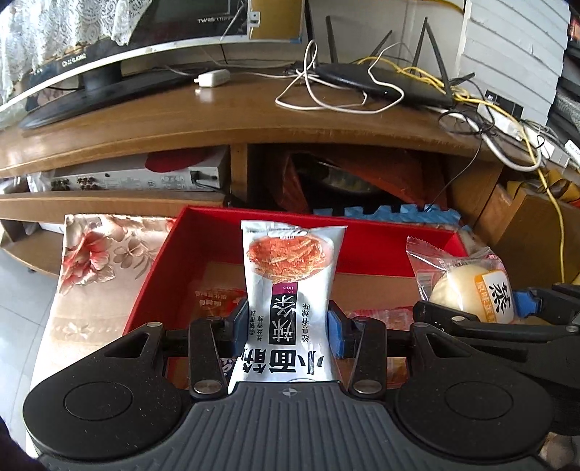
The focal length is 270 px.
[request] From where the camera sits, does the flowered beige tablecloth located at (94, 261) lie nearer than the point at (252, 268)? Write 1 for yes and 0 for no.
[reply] 0
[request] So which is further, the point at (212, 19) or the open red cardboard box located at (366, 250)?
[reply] the point at (212, 19)
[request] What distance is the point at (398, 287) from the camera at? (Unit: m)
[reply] 0.282m
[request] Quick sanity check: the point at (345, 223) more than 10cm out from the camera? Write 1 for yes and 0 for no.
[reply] 1
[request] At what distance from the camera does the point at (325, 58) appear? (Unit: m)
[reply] 0.470m
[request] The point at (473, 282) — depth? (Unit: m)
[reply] 0.132m
